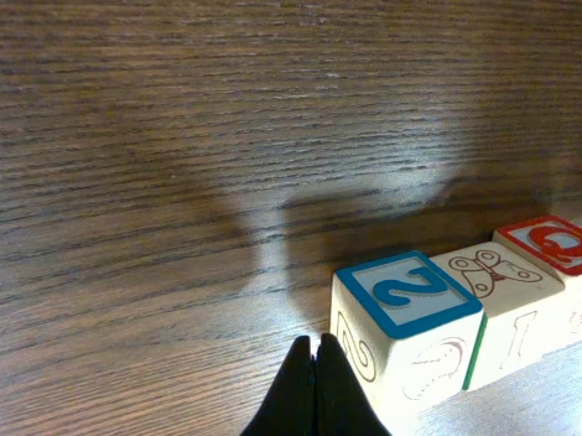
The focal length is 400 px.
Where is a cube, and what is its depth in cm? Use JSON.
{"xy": [405, 322], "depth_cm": 9.8}
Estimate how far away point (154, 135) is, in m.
0.080
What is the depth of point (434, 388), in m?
0.107
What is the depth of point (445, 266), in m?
0.122
